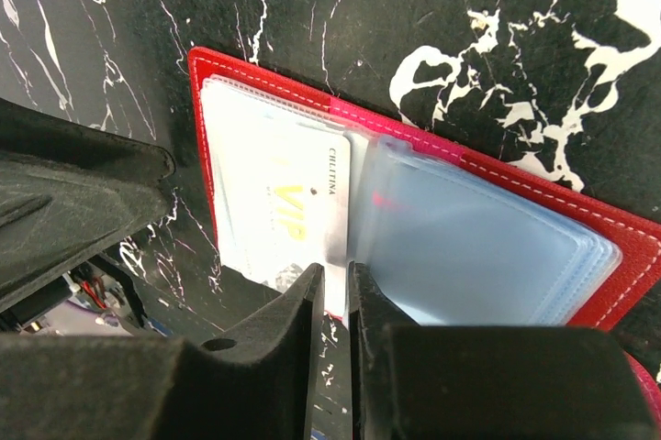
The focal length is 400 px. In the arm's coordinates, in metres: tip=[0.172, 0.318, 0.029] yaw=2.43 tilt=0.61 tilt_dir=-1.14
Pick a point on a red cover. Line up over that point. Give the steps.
Red cover: at (650, 243)
Spot straight below the gripper: (344, 259)
Error right in the picture ≈ 0.087 m
Error up in the picture ≈ 0.040 m
Picture right, in the arm's axes = (cos(yaw), sin(yaw)) = (cos(2.43), sin(2.43)) = (-0.757, 0.653)
Picture up, in the arm's axes = (-sin(yaw), cos(yaw)) = (-0.653, -0.757)
Move = error right × picture right + error up × picture up = 0.087 × (-0.757, 0.653) + 0.040 × (-0.653, -0.757) = (-0.092, 0.027) m
New position = tip + move = (0.172, 0.318) + (-0.092, 0.027) = (0.080, 0.345) m
Distance to move = √((-0.092)² + 0.027²) = 0.096 m
Lined up before moving (within 0.02 m)? 0.096 ≥ 0.02, so no
